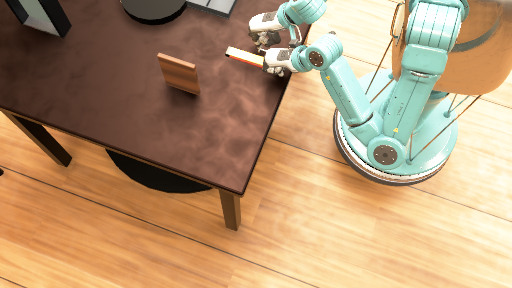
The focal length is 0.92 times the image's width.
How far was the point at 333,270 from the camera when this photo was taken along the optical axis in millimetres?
1825

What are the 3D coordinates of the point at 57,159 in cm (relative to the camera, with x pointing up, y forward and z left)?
(-6.2, 188.5, 79.3)

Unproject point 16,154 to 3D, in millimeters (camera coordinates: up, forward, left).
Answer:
(-44, 1992, 1011)

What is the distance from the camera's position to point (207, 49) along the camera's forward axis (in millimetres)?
1333

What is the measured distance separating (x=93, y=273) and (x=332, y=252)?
0.926m

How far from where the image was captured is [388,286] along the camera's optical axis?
1.804m

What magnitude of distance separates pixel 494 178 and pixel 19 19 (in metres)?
1.857

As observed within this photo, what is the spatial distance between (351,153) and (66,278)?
1183mm

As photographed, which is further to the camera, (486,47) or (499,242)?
(499,242)

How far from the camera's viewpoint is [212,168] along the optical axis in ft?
3.921

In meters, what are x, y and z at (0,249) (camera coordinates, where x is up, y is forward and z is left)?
(-0.411, 1.838, 0.995)

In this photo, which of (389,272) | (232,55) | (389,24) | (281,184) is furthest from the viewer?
(389,24)

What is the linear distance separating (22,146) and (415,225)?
1.668 m

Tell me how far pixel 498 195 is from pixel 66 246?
1757mm

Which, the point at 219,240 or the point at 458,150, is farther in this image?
the point at 458,150

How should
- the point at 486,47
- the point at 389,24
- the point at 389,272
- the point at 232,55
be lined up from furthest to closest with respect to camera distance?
1. the point at 389,24
2. the point at 389,272
3. the point at 232,55
4. the point at 486,47

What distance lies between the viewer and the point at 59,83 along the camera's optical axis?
50.55 inches

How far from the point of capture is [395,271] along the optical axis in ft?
5.993

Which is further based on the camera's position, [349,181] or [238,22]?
[349,181]

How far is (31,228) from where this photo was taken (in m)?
1.871

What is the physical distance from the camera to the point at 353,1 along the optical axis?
2330 mm

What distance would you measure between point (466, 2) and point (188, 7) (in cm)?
76.9

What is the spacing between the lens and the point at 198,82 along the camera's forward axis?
1.223 metres
